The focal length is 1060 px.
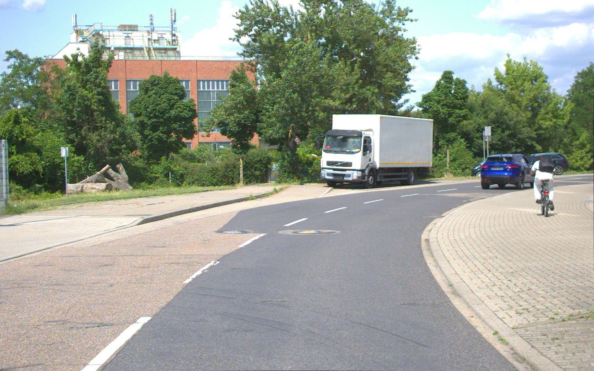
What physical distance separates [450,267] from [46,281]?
5881 millimetres

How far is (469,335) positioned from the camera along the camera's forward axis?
966cm

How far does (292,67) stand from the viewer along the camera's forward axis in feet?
171

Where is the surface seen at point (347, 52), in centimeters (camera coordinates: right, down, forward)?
(293, -720, 5941)

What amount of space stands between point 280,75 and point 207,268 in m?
37.3

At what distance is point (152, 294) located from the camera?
12603mm

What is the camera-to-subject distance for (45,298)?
12.3 m

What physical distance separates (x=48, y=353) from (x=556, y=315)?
5104mm

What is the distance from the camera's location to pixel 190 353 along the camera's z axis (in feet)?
28.4

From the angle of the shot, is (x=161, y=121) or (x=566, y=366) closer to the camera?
(x=566, y=366)

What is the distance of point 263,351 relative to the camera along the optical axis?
867 cm

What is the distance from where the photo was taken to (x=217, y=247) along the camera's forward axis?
63.6 feet

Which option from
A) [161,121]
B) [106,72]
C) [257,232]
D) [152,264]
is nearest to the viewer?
[152,264]

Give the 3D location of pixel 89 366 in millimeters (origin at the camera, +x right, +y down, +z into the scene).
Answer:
(-1588, 1423, 8208)

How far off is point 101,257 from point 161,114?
52212 millimetres

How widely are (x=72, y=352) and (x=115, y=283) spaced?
501 cm

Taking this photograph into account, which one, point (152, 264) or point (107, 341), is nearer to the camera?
point (107, 341)

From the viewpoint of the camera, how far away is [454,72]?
67752mm

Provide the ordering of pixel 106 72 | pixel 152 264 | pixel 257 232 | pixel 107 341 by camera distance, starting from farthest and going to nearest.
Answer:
pixel 106 72, pixel 257 232, pixel 152 264, pixel 107 341

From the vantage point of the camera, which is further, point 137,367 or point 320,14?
point 320,14

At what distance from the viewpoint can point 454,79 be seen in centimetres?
6798

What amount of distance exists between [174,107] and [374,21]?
18468 millimetres

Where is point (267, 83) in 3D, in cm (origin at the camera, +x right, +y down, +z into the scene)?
(-146, -518, 5592)
